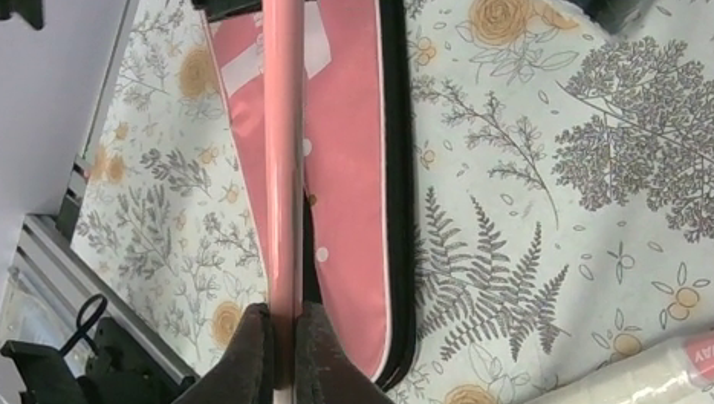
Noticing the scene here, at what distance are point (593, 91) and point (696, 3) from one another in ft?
0.194

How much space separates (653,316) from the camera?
0.337m

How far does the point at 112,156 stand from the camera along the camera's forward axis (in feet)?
2.098

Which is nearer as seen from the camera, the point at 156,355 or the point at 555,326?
the point at 555,326

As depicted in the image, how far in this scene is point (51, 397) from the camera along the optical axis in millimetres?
454

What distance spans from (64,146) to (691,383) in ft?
2.217

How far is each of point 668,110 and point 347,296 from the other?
20.7cm

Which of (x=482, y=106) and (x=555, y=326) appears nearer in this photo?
(x=555, y=326)

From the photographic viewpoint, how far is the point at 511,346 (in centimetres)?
37.8

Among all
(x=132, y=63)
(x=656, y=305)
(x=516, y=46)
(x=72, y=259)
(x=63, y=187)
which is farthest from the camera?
(x=63, y=187)

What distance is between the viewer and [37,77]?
691 millimetres

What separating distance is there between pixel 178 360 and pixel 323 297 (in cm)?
18.9

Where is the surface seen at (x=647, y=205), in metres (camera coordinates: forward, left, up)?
(0.343, -0.143, -0.002)

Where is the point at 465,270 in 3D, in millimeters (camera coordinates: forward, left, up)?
(399, -63, -41)

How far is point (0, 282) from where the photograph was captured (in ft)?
2.477

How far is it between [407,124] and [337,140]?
51 mm

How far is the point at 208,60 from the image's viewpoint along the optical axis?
1.830ft

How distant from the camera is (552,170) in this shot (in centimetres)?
37.3

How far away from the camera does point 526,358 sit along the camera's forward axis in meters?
0.372

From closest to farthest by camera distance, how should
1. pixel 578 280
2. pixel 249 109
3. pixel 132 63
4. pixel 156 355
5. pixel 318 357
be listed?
pixel 318 357
pixel 578 280
pixel 249 109
pixel 156 355
pixel 132 63

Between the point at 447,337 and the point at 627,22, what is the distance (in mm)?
198

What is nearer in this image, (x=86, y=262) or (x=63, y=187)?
(x=86, y=262)

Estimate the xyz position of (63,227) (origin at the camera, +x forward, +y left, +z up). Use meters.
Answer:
(0.720, 0.333, -0.028)
